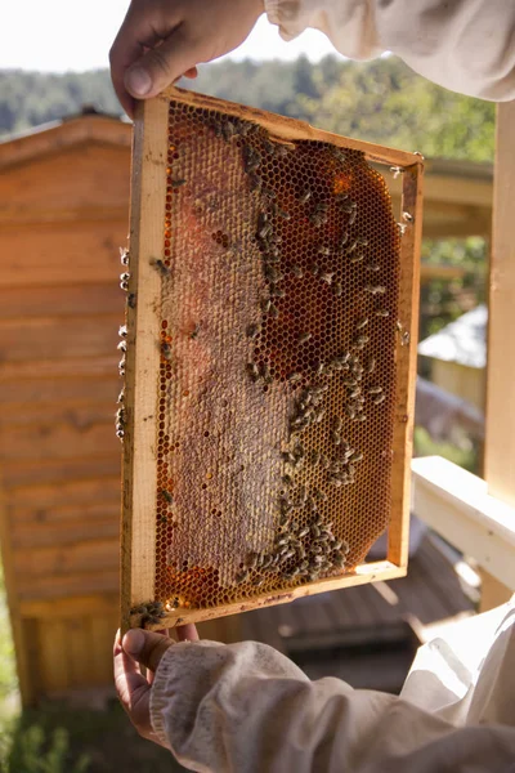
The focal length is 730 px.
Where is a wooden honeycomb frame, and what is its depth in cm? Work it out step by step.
Pixel: (148, 360)
Endpoints: (229, 611), (249, 108)
Size in pixels = sqrt((249 - 229)^2 + (611 - 108)^2) = 503 px
True size ≈ 43.5 cm
Depth = focal length * true size / size in pixels = 730 * 43.5 / 503 = 63.1 cm
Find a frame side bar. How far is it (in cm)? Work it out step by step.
Pixel: (144, 356)
Endpoints: (125, 626), (152, 101)
Size in pixels = sqrt((152 - 125)^2 + (626 - 101)^2) = 526 px
True size ≈ 45.0 cm
Depth = focal length * true size / size in pixels = 730 * 45.0 / 526 = 62.5 cm
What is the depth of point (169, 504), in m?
0.666
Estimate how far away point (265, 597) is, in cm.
71.9
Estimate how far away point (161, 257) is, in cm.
62.9
